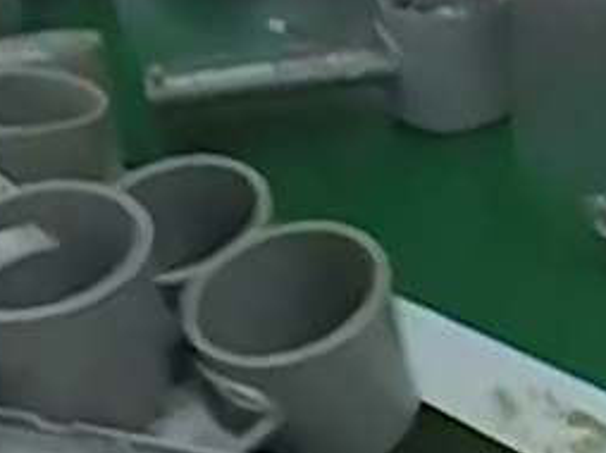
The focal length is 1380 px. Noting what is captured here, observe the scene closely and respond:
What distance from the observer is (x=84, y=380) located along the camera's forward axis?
37.2 cm

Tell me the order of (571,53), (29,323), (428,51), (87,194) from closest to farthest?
(29,323)
(87,194)
(428,51)
(571,53)

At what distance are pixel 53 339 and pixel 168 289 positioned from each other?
4.5 centimetres

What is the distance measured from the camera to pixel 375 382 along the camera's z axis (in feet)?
1.249

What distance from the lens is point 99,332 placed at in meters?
0.358

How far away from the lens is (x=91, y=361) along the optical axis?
1.203 feet

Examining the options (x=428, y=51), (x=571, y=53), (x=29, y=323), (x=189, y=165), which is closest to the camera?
(x=29, y=323)

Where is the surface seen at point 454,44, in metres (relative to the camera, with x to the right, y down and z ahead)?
(0.061, -0.074, 0.556)

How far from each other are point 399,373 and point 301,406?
33mm

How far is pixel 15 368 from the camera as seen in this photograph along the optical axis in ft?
1.175

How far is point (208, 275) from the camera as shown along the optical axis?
0.396 m

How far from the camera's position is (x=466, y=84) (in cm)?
56.3

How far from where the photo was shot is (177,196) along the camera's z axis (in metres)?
0.432

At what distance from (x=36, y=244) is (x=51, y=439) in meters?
0.060

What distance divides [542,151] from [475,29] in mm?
394

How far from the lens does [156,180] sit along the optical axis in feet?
1.428

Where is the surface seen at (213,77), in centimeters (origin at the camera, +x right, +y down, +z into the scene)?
(-3.8, -6.3, 59.6)

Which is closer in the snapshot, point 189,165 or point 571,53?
point 189,165

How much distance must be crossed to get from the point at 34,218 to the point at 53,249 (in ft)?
0.049

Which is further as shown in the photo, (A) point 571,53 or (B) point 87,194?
(A) point 571,53

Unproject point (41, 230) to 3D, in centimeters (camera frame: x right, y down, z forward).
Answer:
(-7.2, 0.1, 39.1)

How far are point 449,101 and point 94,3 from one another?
33.7 cm

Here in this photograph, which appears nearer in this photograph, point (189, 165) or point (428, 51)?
point (189, 165)
